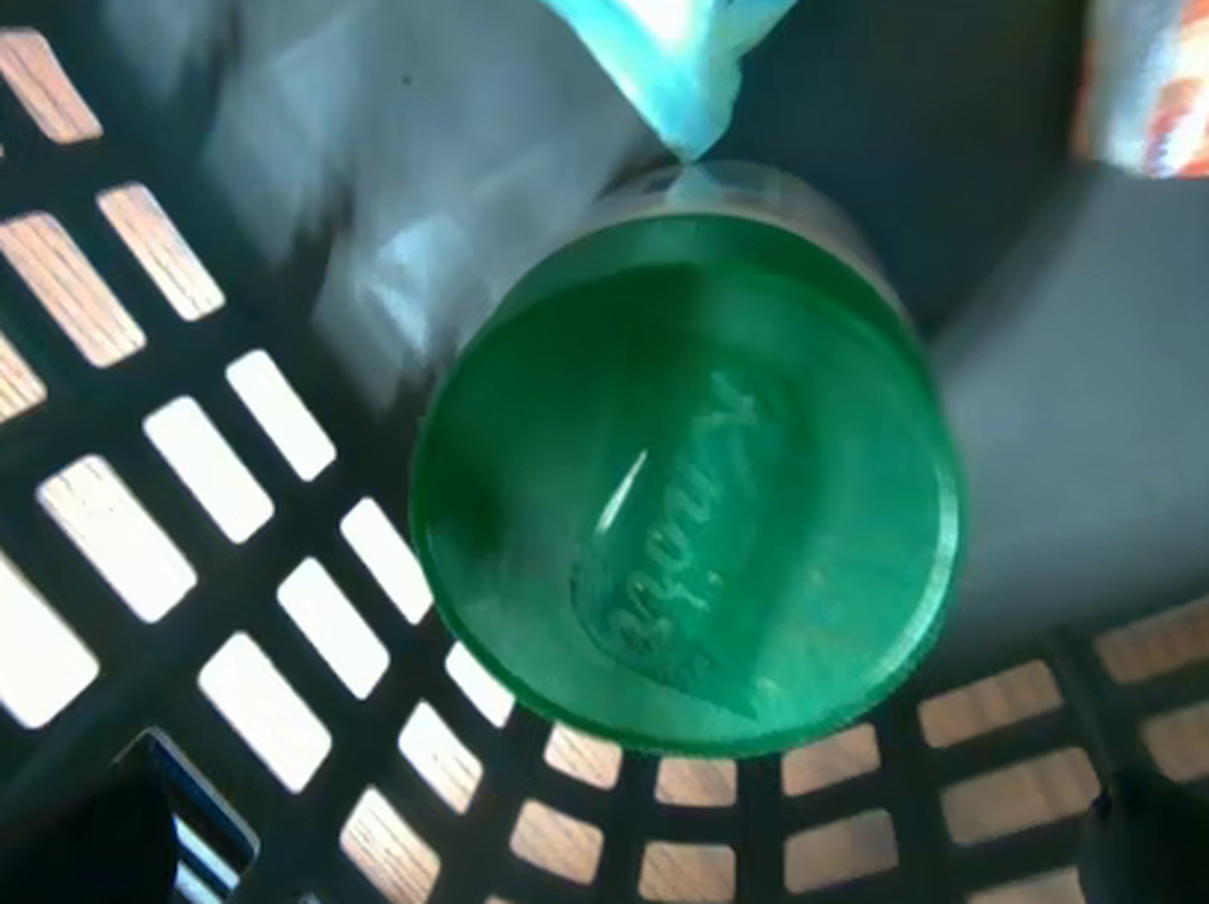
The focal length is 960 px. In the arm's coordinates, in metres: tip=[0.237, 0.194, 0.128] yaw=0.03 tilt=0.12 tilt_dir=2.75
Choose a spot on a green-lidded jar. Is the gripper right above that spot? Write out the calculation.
Green-lidded jar: pixel (690, 480)
Going straight down, the gripper lands at: (639, 661)
Offset right in the picture: about 0.005 m
Offset up in the picture: about 0.025 m
Picture right, in the arm's axes = (cos(yaw), sin(yaw)) = (cos(0.03), sin(0.03)) = (1.000, 0.030)
Picture up, in the arm's axes = (-sin(yaw), cos(yaw)) = (-0.030, 1.000)
Move = offset right * picture right + offset up * picture up = 0.005 * (1.000, 0.030) + 0.025 * (-0.030, 1.000) = (0.004, 0.025) m
New position = tip + move = (0.237, 0.194) + (0.004, 0.025) = (0.241, 0.219) m
Distance to move = sqrt(0.004^2 + 0.025^2) = 0.025 m
Lined up (within 0.02 m)? 0.025 >= 0.02, so no
